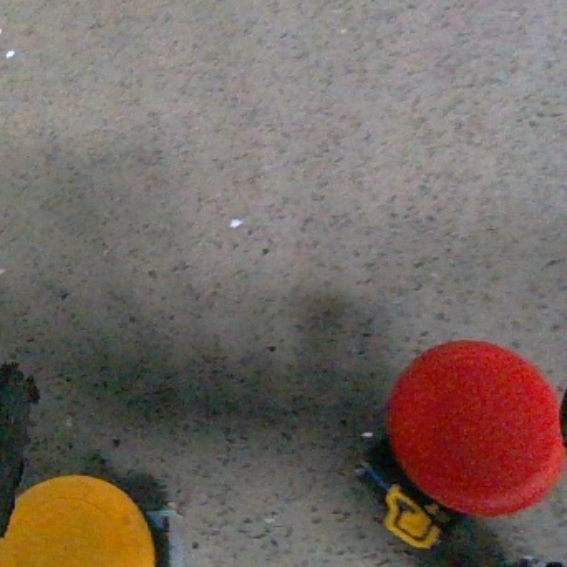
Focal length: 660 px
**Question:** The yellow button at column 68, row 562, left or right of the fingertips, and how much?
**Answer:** About 1.7 inches to the left.

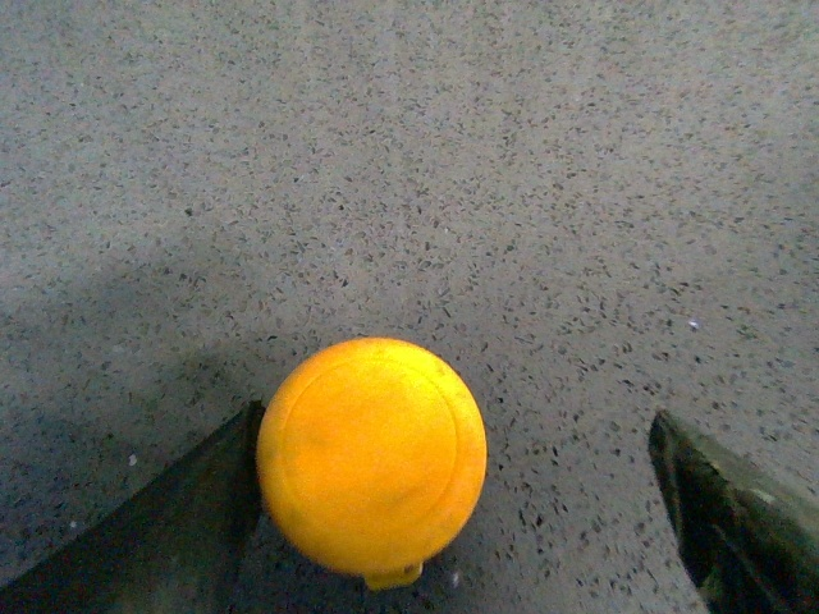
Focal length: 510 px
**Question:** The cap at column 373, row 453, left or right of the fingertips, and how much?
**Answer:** About 0.6 inches to the left.

